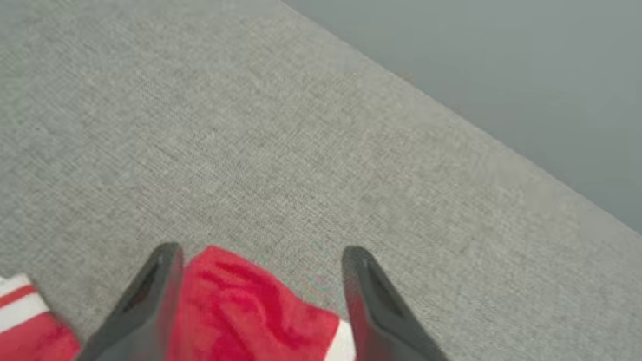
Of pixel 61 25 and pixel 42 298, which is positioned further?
pixel 61 25

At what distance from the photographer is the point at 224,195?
0.157 meters

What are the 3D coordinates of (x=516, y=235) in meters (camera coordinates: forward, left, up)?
(0.196, -0.082, -0.024)

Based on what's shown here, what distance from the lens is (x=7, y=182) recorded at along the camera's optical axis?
13.2 cm

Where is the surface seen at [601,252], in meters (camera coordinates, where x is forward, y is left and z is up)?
(0.210, -0.124, -0.033)

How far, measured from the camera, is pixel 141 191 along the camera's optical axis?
14.6cm

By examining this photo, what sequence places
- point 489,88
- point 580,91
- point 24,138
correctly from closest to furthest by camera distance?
point 24,138
point 580,91
point 489,88

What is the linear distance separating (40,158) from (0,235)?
0.102ft

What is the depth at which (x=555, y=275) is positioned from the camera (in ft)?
0.629

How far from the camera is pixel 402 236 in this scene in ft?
0.573

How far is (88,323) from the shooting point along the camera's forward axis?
0.395 ft

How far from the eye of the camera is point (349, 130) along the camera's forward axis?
0.194m

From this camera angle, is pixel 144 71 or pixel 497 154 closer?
pixel 144 71

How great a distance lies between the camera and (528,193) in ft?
0.701

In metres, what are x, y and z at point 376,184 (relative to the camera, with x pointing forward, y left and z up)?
(0.184, -0.022, -0.002)

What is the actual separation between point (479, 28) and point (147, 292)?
14.21 inches

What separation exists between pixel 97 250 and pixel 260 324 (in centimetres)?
6.0

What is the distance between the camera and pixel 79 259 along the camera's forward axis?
5.05 inches

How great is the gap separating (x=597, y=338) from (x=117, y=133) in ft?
0.671

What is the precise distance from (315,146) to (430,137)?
0.059m

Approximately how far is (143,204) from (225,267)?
0.129ft

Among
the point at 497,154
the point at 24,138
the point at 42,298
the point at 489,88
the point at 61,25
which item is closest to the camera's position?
the point at 42,298

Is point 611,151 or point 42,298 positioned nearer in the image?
point 42,298
